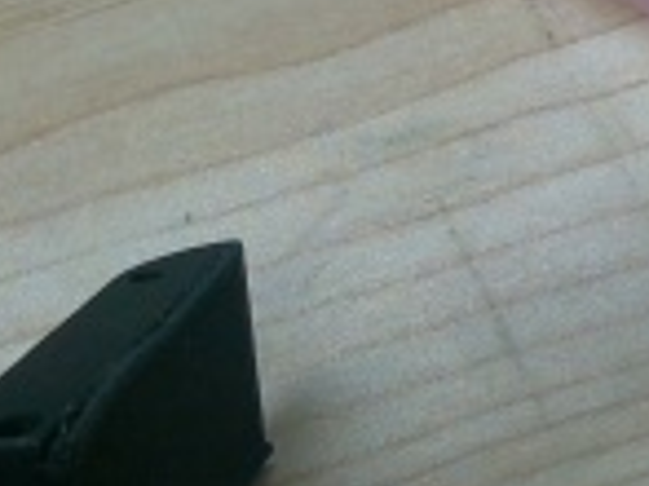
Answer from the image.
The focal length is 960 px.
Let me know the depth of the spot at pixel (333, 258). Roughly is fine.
It's roughly 0.12 m from the lens.
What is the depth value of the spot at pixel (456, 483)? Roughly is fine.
The depth is 0.10 m.
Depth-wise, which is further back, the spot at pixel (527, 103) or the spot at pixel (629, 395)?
Farther: the spot at pixel (527, 103)
